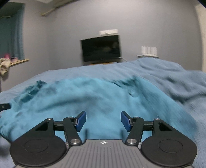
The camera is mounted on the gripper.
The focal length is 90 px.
* **the surface at x=93, y=133 camera range:** 16 cm
* **nearer the camera, the surface at x=88, y=12 or the surface at x=96, y=116:** The surface at x=96, y=116
* **the dark television at pixel x=100, y=48 depth estimate:** 171 cm
* **the surface at x=93, y=57 depth estimate:** 181 cm
* **lens-to-surface at x=48, y=14 distance:** 170 cm
* **the surface at x=104, y=57 depth (from camera):** 178 cm
* **camera range to the surface at x=147, y=14:** 133 cm
* **real distance the surface at x=96, y=116 to the dark television at pixel x=100, y=48:** 172 cm
